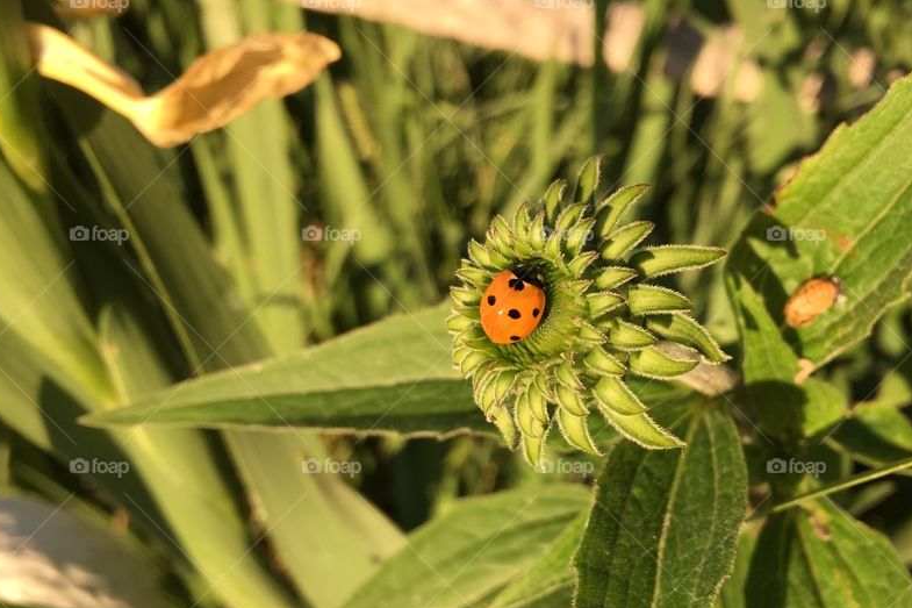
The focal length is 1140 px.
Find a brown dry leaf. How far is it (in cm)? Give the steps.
Position in the image: (196, 86)
Endpoints: (41, 74), (338, 56)
Size in pixels = √((338 - 41)² + (74 - 56)²) = 298 px
Physical size ≈ 3.8 cm
Depth = focal length · physical size / size in pixels = 1140 · 3.8 / 298 = 14.5 cm
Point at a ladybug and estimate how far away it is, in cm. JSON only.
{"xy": [511, 306], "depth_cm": 10.9}
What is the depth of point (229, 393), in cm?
14.8
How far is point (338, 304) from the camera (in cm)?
21.0
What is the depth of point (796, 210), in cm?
13.6
